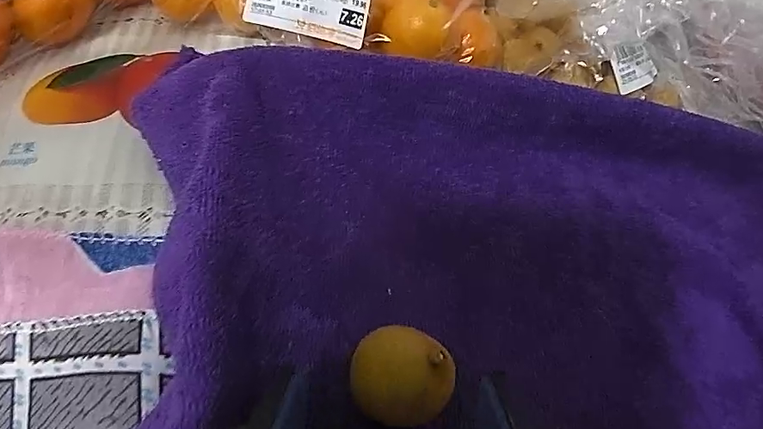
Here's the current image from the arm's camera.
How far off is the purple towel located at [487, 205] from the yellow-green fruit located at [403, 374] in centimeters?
Around 8.4cm.
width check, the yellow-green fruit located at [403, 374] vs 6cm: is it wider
No
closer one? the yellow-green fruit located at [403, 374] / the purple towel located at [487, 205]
The yellow-green fruit, by the look of it.
